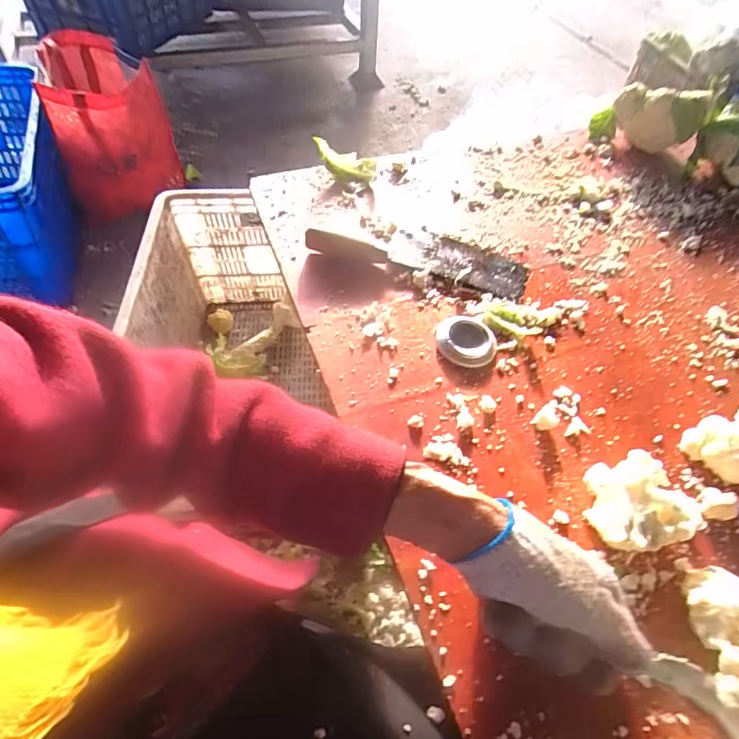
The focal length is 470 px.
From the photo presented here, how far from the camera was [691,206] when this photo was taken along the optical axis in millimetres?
657

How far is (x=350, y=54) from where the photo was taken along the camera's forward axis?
1.625m

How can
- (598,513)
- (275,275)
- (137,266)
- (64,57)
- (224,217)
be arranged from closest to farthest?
(598,513) < (137,266) < (224,217) < (275,275) < (64,57)

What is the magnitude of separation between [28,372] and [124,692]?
0.197 m

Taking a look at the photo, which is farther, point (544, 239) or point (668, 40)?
point (668, 40)

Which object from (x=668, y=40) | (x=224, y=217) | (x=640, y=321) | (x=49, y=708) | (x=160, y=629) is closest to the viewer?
(x=49, y=708)

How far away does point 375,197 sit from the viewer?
0.651m

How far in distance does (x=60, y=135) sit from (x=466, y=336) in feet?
3.270

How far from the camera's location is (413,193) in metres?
0.649

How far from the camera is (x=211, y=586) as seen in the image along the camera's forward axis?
344mm

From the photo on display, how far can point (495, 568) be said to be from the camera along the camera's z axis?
11.27 inches

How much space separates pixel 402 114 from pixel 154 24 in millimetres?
843

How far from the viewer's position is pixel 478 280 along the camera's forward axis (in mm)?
546

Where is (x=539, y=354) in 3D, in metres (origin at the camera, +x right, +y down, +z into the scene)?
(0.178, -0.016, 0.489)

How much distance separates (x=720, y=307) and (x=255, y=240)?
0.724 meters

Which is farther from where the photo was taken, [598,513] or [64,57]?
[64,57]

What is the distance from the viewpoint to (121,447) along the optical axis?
0.830 feet

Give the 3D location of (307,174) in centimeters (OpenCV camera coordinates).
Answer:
(-9.2, -28.7, 68.7)

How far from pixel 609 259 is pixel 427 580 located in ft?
1.502

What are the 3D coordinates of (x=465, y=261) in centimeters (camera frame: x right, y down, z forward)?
(11.6, -13.1, 56.5)

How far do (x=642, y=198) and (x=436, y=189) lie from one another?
29.4 centimetres

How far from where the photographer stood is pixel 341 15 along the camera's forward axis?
1825 mm

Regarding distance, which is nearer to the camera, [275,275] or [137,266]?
[137,266]
